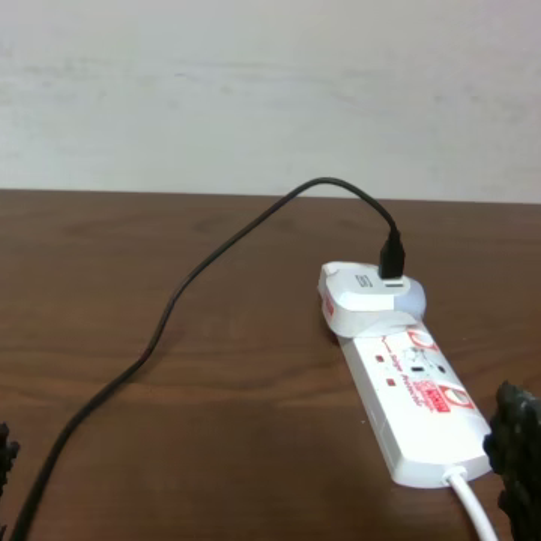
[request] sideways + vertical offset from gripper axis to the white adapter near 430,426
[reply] right by 0.116 meters, down by 0.130 meters
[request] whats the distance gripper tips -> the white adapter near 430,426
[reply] 0.230 meters
